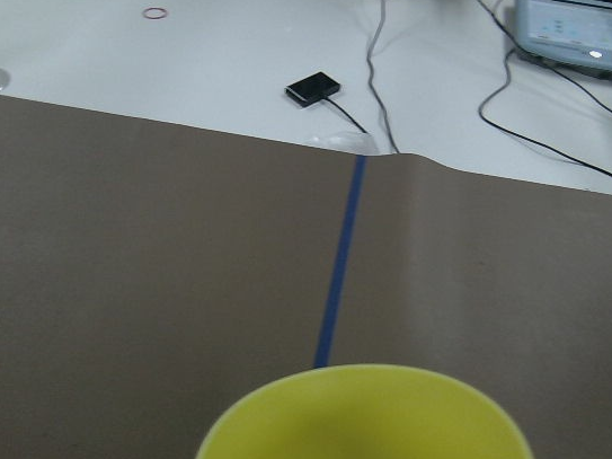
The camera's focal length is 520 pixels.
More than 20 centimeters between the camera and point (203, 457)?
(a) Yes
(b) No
b
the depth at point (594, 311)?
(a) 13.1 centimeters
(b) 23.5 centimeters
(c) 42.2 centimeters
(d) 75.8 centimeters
c
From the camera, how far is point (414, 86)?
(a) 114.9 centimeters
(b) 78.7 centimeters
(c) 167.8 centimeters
b
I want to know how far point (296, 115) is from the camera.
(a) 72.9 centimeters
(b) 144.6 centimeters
a
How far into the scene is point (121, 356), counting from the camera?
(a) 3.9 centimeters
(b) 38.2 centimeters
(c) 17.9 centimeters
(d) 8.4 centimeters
b
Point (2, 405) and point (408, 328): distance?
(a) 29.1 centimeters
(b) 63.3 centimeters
a
